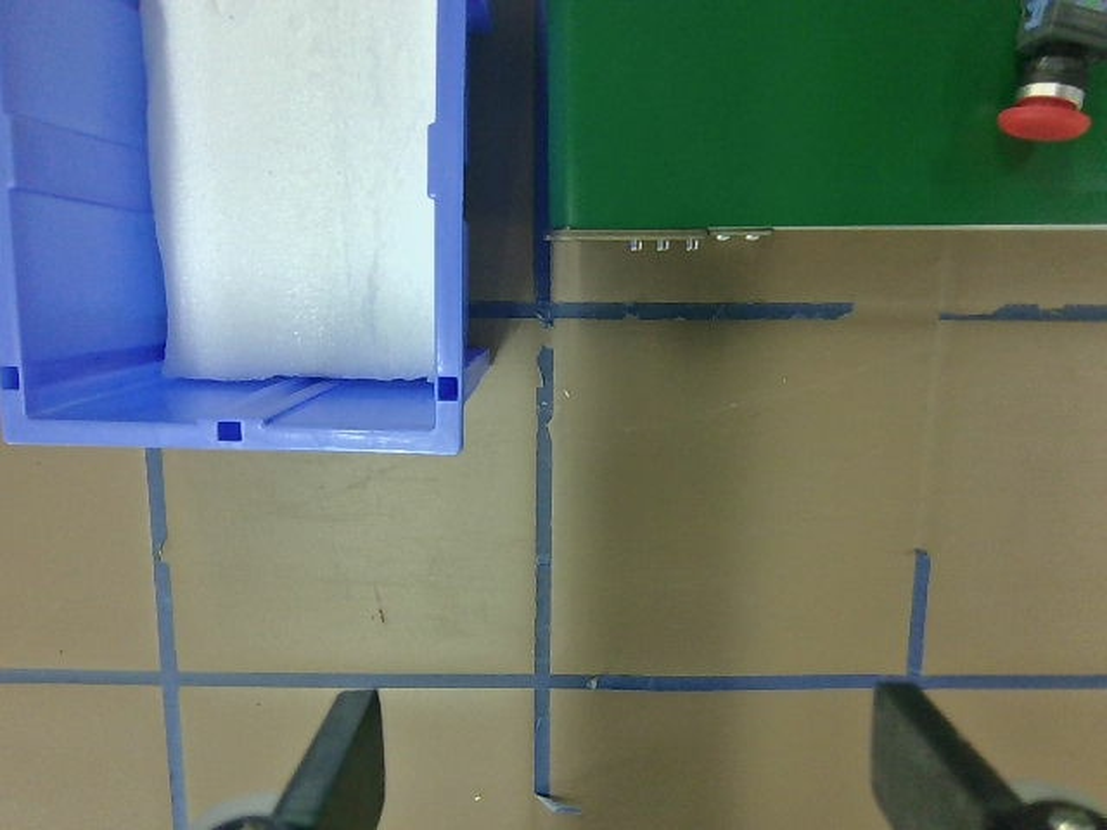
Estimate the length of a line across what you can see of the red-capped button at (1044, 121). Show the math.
Real span ≈ 2.0 cm
Opposite edges: (1044, 97), (1044, 140)
Span in the image = 140 − 97 = 43 px
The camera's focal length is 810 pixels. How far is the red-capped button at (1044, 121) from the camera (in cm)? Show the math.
Distance from the camera = focal length × real span / span in the image = 810 × 2.0 / 43 = 37.7 cm
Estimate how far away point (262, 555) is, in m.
0.511
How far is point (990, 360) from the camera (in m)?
0.492
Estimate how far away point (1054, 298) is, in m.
0.484
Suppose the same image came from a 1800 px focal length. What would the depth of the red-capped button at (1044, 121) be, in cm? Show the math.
Distance from the camera = focal length × real span / span in the image = 1800 × 2.0 / 43 = 83.7 cm
